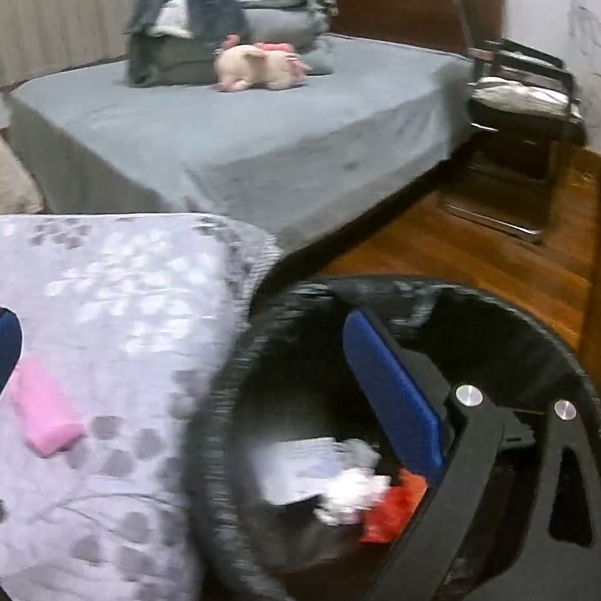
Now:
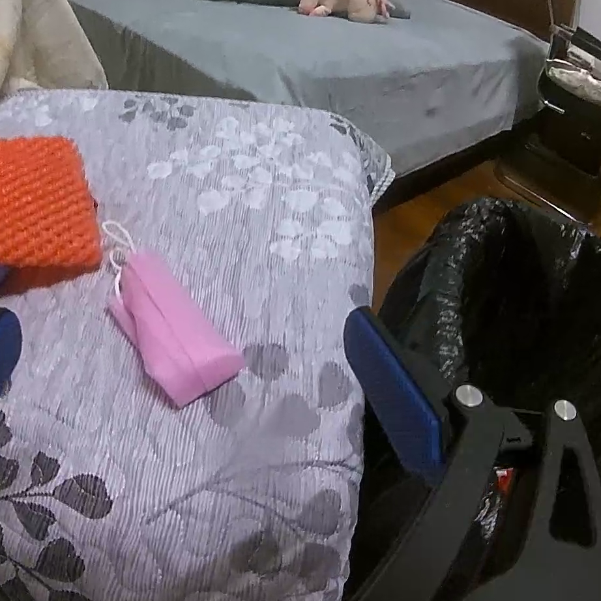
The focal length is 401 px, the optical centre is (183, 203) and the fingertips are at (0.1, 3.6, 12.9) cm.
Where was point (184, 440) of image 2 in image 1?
[49, 477]
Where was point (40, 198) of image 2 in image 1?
out of view
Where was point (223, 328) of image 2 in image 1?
[80, 406]
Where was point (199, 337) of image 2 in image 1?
[53, 413]
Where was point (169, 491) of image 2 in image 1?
[38, 508]
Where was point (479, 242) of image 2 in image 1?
[288, 325]
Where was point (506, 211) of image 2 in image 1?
[329, 292]
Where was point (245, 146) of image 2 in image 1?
[122, 259]
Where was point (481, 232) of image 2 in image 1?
[291, 317]
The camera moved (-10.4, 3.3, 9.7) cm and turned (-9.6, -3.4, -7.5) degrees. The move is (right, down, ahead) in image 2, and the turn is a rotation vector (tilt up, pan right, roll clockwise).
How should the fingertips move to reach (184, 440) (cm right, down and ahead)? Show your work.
Match in image 1: (49, 477)
Lens distortion: too large to triangulate
Depth by eye: about 16.1 cm
Right of the camera: about 0.0 cm
Down from the camera: about 11.0 cm
Offset = (right, down, depth) - fingertips = (0.0, 11.0, 16.1) - (0.1, 3.6, 12.9) = (-0.1, 7.4, 3.2) cm
If I closed now, would that point be between the fingertips? no
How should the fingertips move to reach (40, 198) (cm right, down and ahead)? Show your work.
Match in image 1: out of view, so can't triangulate
Depth by eye: about 24.3 cm
Right of the camera: about -9.1 cm
Down from the camera: about -0.3 cm
Offset = (right, down, depth) - fingertips = (-9.1, -0.3, 24.3) - (0.1, 3.6, 12.9) = (-9.2, -3.9, 11.4) cm
If I closed now, would that point be between the fingertips? no
